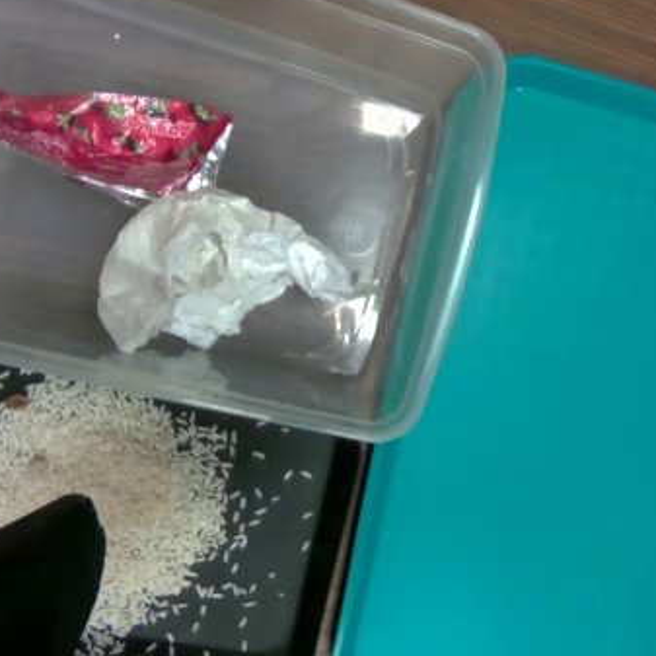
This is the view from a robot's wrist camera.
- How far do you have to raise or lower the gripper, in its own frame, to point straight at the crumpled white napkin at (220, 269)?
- Down: 0.055 m
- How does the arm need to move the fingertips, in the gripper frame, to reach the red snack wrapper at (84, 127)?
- Left: 0.161 m, then up: 0.015 m, then forward: 0.249 m
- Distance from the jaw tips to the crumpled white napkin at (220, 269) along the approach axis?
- 0.232 m
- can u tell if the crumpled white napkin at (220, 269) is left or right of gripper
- Left
